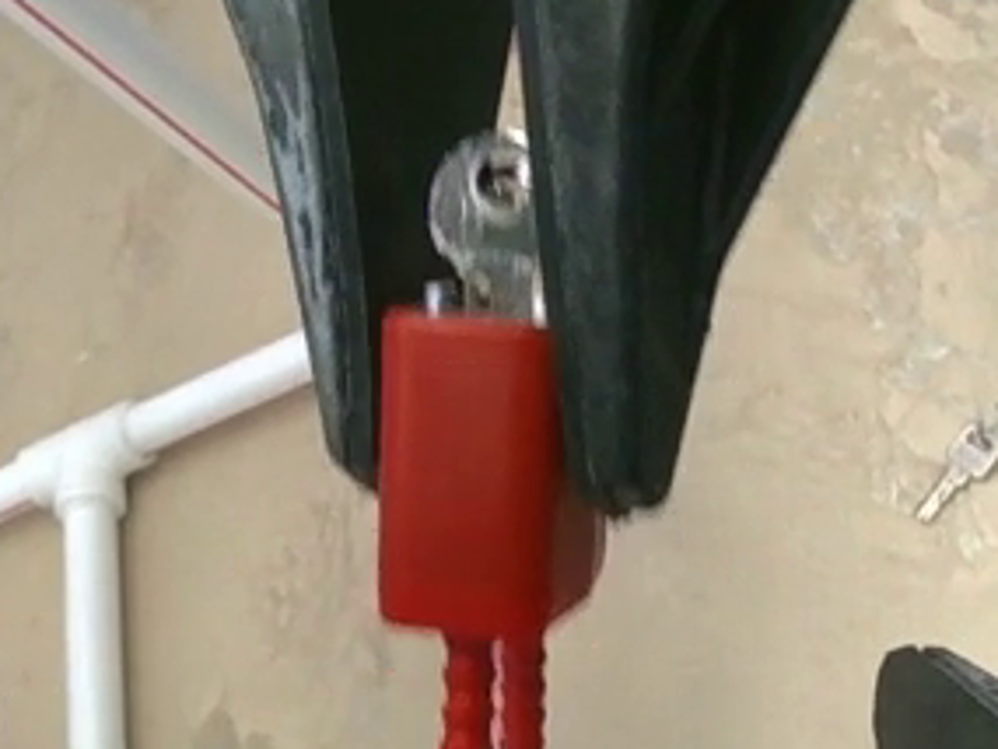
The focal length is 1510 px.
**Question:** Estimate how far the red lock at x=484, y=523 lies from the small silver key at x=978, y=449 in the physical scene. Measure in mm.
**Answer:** about 446 mm

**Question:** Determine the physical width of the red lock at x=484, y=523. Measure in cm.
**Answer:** about 1.7 cm

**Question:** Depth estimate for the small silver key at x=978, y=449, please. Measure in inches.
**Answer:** about 21.6 in

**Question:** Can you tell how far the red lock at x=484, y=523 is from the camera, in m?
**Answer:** about 0.138 m

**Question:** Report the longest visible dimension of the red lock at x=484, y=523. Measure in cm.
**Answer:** about 3.0 cm

